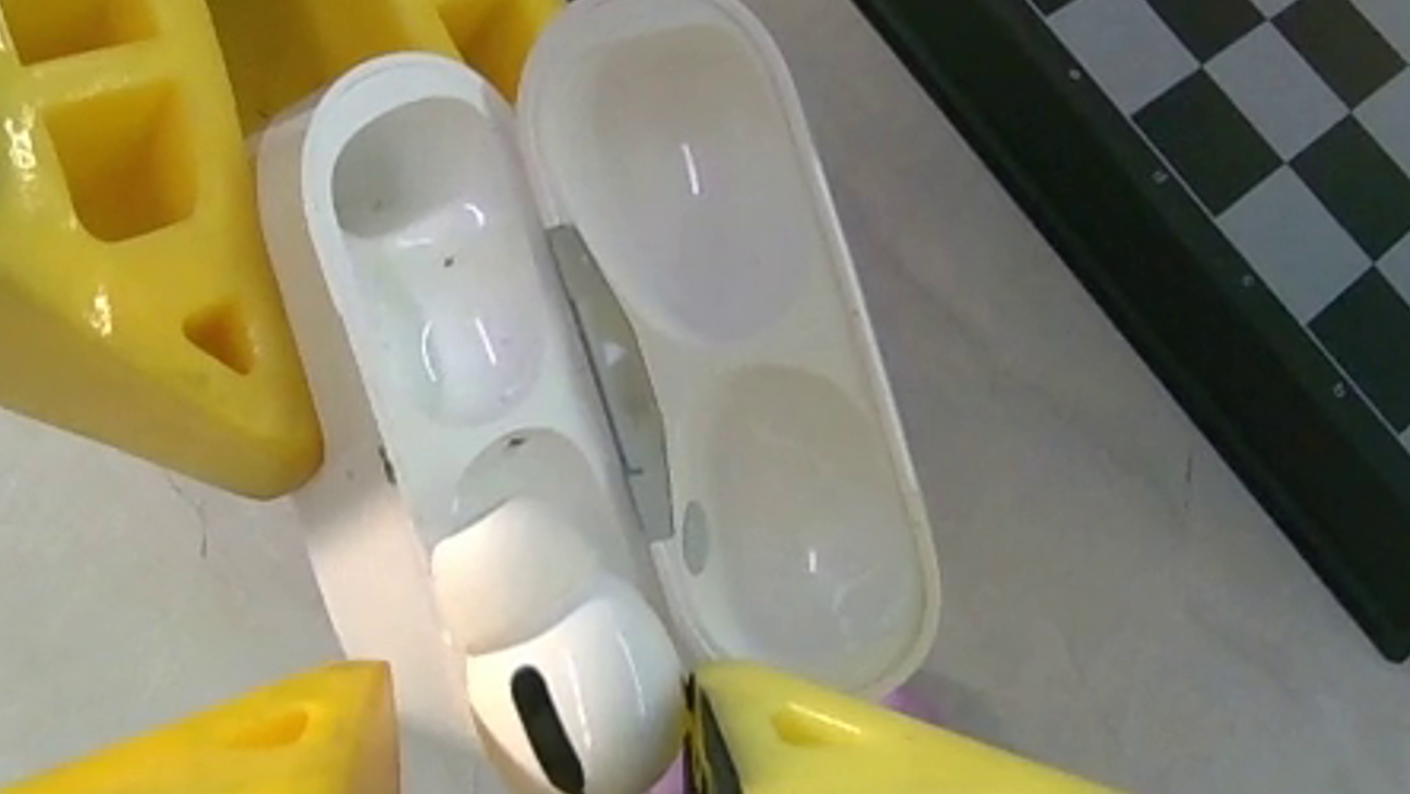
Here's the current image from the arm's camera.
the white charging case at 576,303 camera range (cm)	10
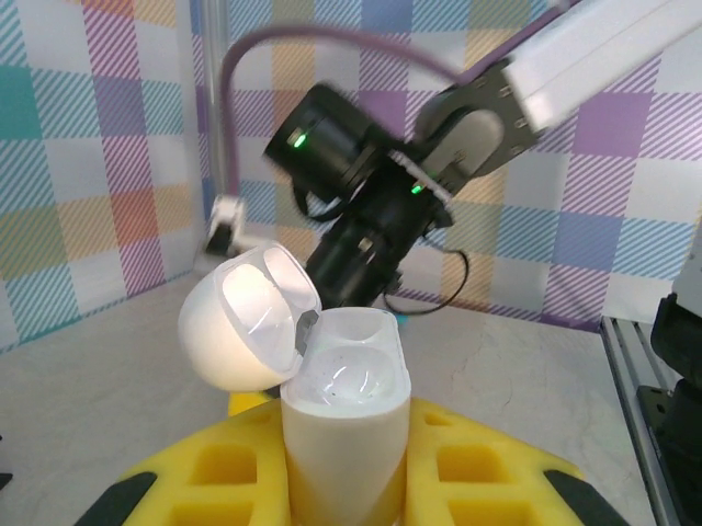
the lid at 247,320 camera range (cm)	6
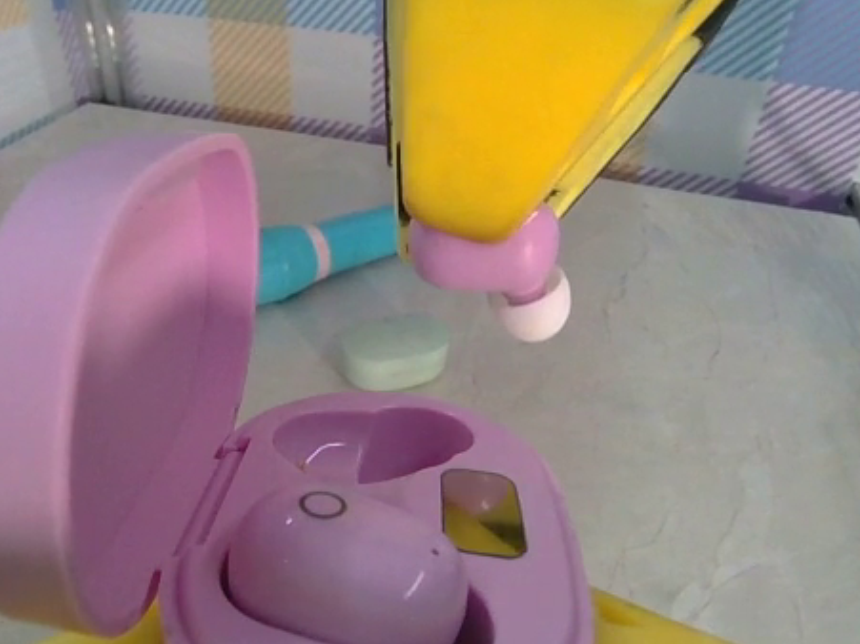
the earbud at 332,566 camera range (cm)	6
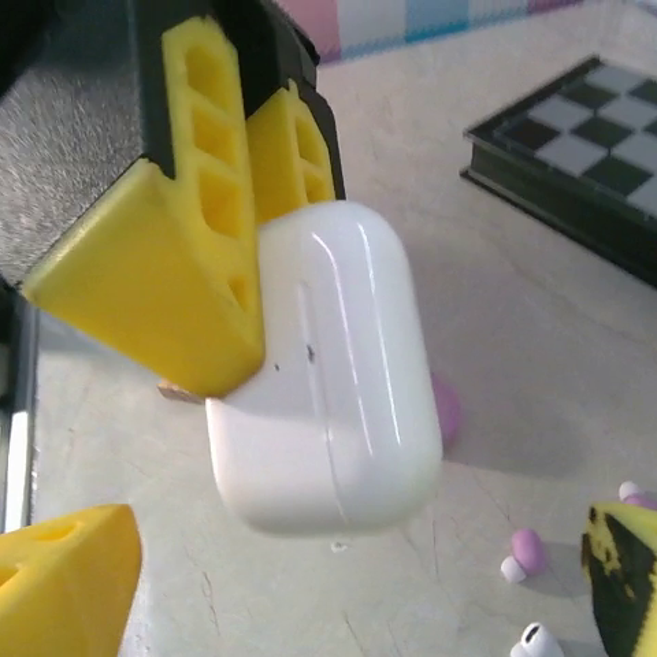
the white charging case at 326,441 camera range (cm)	9
